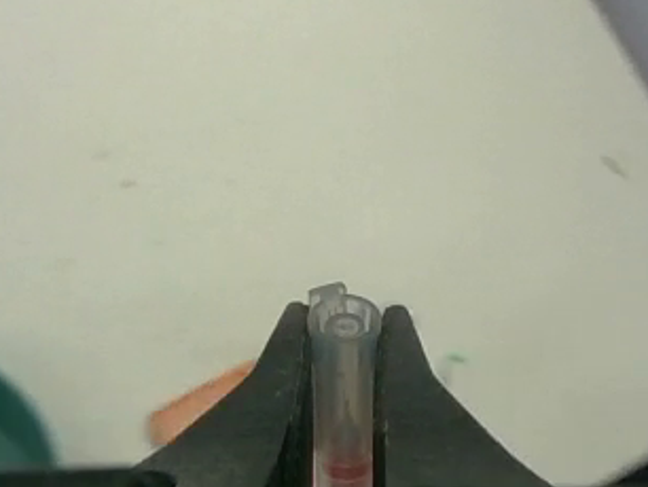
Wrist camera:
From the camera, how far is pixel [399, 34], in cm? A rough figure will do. Roughly 73 centimetres.
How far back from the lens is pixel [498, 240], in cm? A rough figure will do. Depth: 65 centimetres.
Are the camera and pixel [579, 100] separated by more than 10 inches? Yes.
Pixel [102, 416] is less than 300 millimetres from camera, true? No.
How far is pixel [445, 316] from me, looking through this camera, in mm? About 598 millimetres from the camera.
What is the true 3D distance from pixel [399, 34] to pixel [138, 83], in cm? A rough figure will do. Best guess: 24 centimetres.
